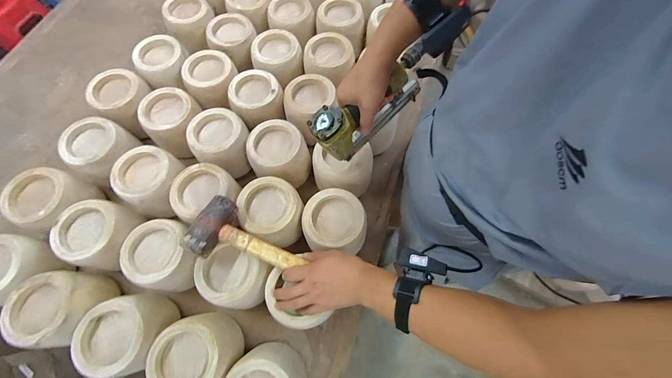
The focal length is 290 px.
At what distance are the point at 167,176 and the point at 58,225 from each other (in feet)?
0.689

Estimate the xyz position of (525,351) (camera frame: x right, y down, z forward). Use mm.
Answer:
(192, 164, 298)

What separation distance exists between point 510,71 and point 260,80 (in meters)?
0.587

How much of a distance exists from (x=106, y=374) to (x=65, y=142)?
47.8cm

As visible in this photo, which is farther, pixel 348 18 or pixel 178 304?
pixel 348 18

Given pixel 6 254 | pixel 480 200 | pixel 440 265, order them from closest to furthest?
pixel 480 200
pixel 440 265
pixel 6 254

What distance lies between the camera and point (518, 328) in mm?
308

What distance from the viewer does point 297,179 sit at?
27.57 inches

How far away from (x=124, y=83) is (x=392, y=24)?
637mm

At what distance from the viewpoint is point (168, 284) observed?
1.845ft

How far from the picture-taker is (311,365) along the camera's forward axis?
58.0 cm

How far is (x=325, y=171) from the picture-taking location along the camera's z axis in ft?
2.027

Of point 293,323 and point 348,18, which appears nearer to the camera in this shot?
point 293,323

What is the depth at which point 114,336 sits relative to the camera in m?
0.516

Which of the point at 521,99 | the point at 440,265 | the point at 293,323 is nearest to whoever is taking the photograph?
the point at 521,99

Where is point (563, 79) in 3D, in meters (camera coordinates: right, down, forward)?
(0.171, -0.082, 0.221)

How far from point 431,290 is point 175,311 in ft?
1.659

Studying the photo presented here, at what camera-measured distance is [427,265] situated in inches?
16.84

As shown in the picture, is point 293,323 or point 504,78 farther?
point 293,323

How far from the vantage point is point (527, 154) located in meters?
0.274

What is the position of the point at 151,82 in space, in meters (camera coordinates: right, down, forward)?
(-0.446, -0.258, 0.713)

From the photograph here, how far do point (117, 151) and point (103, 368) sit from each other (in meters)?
0.417

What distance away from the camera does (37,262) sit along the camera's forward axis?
571 mm
